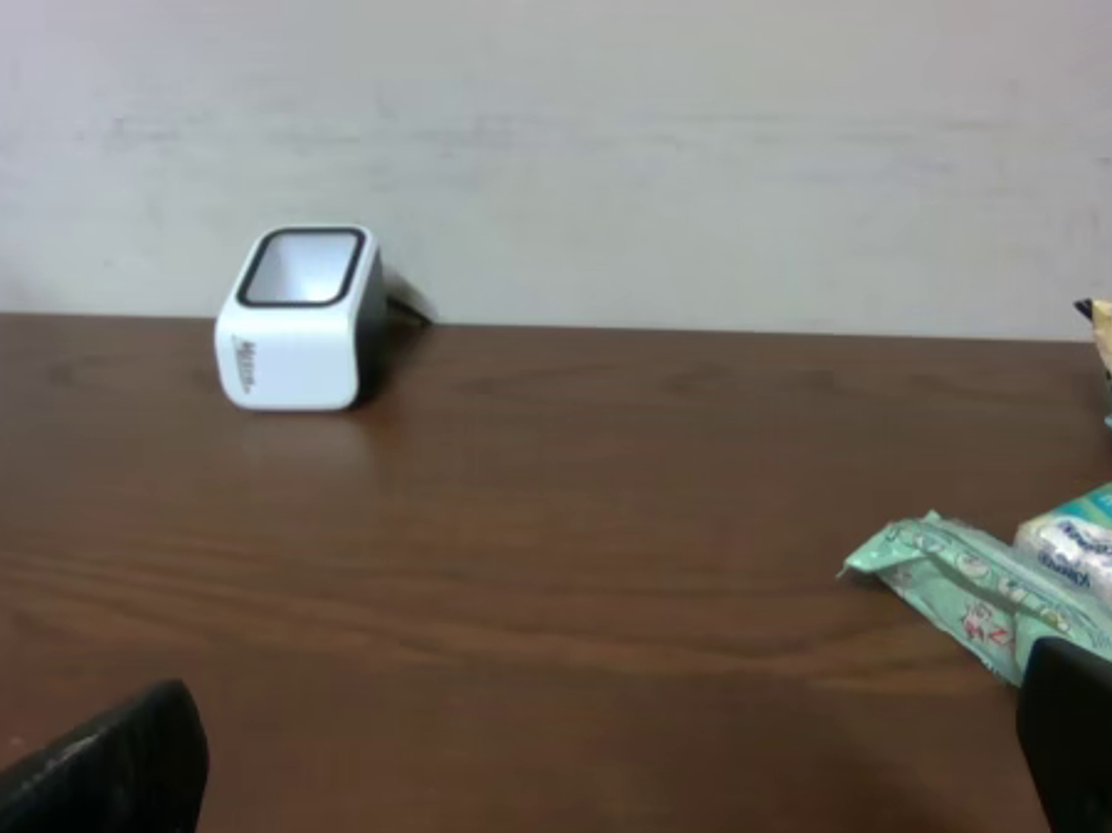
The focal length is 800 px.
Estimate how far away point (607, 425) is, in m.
0.486
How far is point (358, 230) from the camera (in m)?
0.532
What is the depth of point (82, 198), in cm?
60.8
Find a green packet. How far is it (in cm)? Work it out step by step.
Pixel: (987, 595)
Edge pixels: (989, 669), (1048, 572)
Size in the image = √((1048 − 989)² + (669 − 572)²) = 114 px
Real size ≈ 4.4 cm
Distance from the camera = focal length × real size / size in the image = 800 × 4.4 / 114 = 30.9 cm
